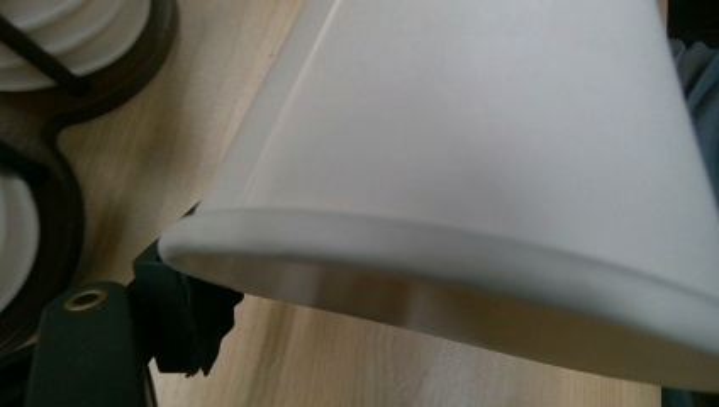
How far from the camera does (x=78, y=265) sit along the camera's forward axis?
143 millimetres

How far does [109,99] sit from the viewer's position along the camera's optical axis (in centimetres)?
15.0

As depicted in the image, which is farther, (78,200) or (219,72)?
(219,72)

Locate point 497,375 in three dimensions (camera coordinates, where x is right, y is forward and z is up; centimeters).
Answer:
(6.2, 16.4, -7.7)

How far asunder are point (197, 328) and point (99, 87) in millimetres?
125

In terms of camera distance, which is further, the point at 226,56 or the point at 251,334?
the point at 226,56

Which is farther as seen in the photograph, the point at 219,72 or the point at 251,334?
the point at 219,72

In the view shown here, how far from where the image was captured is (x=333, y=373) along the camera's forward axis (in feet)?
0.497

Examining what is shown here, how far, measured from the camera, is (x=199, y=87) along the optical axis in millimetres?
166

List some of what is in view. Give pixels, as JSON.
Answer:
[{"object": "cup", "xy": [475, 144]}]

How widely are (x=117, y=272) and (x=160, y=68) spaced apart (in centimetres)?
8.9

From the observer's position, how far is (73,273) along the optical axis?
141 millimetres

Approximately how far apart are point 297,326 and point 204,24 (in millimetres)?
145

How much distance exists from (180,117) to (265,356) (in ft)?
0.356

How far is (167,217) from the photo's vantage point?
152mm

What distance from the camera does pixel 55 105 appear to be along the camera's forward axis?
0.143 m

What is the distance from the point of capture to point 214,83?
16.8 cm

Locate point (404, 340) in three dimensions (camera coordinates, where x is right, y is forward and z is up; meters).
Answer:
(0.019, 0.159, -0.059)
